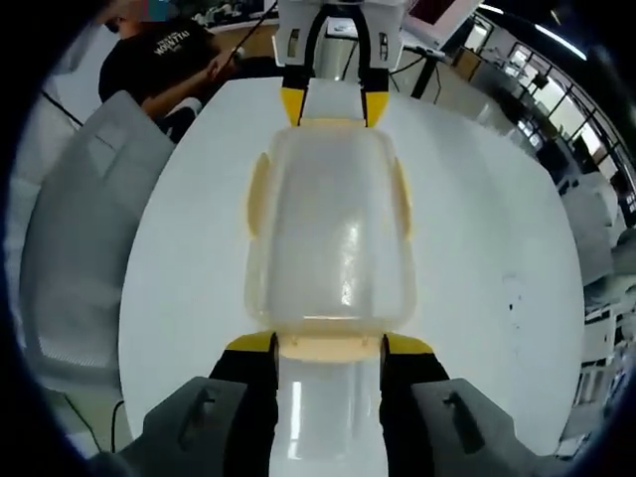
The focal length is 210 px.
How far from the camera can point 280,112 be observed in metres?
0.324

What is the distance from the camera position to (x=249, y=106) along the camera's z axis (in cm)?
32.7

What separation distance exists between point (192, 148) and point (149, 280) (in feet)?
0.731

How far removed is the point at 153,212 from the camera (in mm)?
230

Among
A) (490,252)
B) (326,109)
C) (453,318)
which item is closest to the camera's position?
(453,318)

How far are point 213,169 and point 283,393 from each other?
30.4 cm

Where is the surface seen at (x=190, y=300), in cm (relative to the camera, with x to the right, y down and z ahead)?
(-15.6, 6.7, 19.8)

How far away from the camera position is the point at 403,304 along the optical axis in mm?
212

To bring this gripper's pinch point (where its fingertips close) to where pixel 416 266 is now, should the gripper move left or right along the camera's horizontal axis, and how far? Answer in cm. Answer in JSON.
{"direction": "right", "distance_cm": 10.1}

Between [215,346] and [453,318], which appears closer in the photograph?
[215,346]

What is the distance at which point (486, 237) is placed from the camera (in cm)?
27.5

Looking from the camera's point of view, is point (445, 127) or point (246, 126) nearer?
point (246, 126)

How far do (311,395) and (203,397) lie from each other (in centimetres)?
17.2

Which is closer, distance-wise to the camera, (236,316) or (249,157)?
(236,316)

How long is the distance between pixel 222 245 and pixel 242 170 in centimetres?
11.3

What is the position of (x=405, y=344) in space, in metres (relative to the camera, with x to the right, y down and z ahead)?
(0.039, 0.050, 0.089)

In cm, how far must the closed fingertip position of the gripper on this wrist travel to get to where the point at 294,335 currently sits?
3.4

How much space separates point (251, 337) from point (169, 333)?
0.179 metres

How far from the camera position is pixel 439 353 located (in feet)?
0.671

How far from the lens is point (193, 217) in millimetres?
235

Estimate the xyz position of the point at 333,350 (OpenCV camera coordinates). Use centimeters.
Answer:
(0.4, 6.2, 11.0)

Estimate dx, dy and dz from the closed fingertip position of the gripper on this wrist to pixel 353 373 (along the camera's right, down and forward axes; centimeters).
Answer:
(1.8, 8.4, 6.3)

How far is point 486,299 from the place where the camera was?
235mm

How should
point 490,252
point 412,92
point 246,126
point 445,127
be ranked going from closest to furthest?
point 490,252, point 246,126, point 445,127, point 412,92

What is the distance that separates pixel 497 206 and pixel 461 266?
18.8 centimetres

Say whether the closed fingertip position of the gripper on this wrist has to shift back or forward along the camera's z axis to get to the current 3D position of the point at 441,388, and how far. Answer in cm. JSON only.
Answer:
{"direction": "back", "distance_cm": 7.4}

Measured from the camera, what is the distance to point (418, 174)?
300 millimetres
